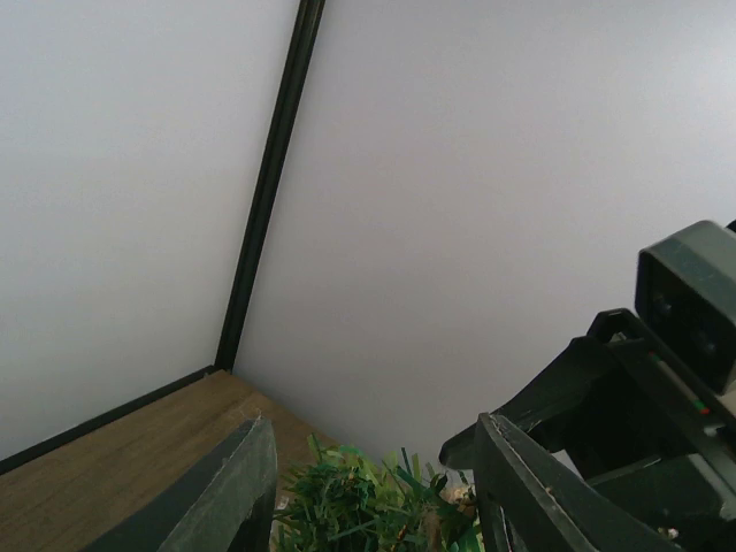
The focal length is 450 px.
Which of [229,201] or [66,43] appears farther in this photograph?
[229,201]

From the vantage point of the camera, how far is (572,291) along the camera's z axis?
665 mm

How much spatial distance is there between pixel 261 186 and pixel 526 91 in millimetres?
483

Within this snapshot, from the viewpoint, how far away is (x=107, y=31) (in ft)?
1.647

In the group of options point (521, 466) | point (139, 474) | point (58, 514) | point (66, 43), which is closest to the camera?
point (521, 466)

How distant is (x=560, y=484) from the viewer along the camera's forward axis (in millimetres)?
64

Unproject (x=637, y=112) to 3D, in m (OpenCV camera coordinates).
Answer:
(0.352, -0.223, 0.592)

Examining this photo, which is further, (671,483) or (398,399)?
(398,399)

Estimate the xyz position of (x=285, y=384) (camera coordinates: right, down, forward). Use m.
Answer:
(-0.178, 0.215, 0.923)

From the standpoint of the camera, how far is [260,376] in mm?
949

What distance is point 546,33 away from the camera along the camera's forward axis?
0.622 metres

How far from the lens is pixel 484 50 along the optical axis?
0.659 m

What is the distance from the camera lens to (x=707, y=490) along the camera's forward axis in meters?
0.143

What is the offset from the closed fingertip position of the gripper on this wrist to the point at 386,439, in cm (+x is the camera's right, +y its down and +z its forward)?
(2.6, 26.4, 74.6)

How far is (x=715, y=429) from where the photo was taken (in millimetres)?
159

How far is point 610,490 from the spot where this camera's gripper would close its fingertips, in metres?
0.103

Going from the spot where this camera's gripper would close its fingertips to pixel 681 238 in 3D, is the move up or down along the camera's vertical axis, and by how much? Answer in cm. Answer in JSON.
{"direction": "up", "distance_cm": 4.8}

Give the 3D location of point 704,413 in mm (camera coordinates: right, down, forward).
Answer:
(121, 49, 163)

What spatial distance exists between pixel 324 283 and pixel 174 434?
35.6 centimetres

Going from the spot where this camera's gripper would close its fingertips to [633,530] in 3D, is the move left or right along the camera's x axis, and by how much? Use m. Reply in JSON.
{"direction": "right", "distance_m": 0.031}

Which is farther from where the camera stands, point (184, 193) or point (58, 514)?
point (184, 193)

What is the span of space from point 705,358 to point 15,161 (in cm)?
61.0

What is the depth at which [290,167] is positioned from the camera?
840mm

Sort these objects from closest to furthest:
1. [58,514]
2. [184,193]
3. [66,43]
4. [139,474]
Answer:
[66,43], [58,514], [139,474], [184,193]

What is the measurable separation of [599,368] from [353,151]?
66.2 cm

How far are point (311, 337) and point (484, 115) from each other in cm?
50.4

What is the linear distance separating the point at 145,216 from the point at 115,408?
0.336 metres
